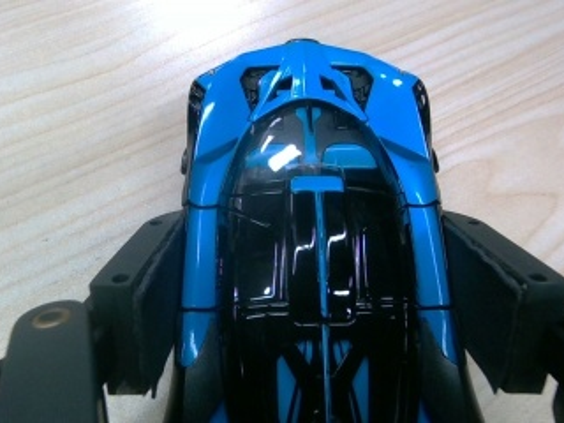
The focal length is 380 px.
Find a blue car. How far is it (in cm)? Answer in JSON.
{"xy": [318, 341], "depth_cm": 7.5}
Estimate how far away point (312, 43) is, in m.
0.106
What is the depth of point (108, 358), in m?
0.066
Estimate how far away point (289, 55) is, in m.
0.102
